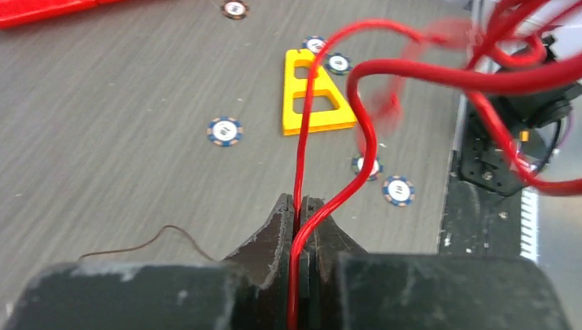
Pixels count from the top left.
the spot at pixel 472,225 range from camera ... 43.0 cm
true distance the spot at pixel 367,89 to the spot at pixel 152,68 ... 28.9 cm
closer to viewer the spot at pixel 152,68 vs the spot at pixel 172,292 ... The spot at pixel 172,292
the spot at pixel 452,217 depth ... 43.1 cm
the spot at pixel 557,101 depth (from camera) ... 37.4 cm
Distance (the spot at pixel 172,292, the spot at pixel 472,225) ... 46.9 cm
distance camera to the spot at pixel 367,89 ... 49.8 cm
